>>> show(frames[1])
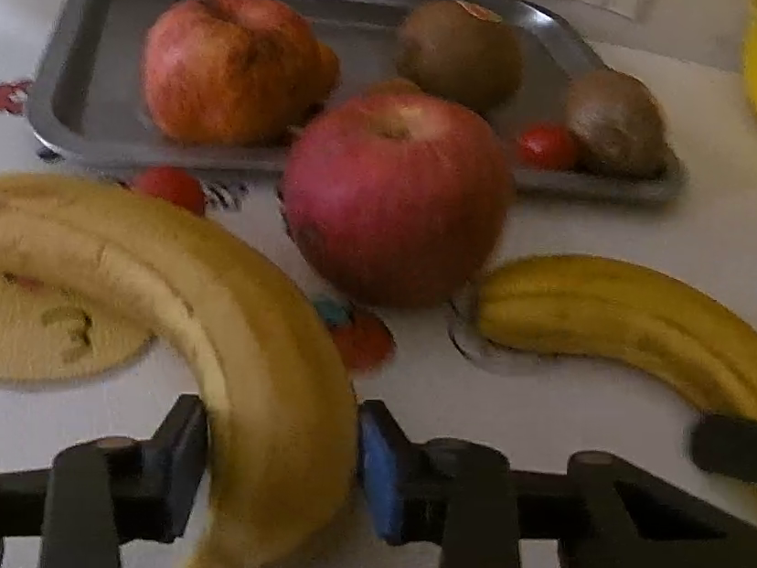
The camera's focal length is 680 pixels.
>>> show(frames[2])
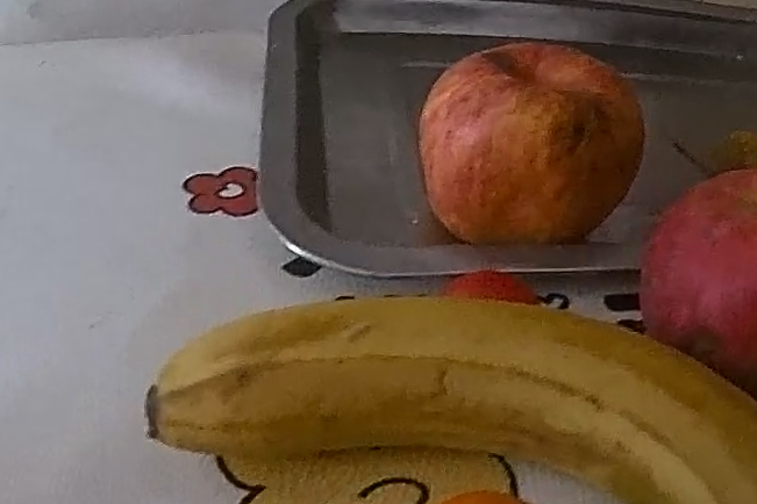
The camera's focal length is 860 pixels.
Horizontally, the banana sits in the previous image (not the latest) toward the left.
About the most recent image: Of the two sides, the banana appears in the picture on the right.
